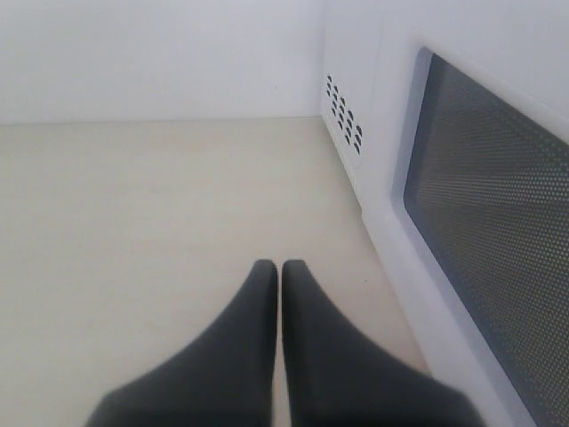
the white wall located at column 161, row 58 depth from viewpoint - 59.9 cm
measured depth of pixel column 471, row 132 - 24.7 cm
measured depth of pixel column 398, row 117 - 33.8 cm
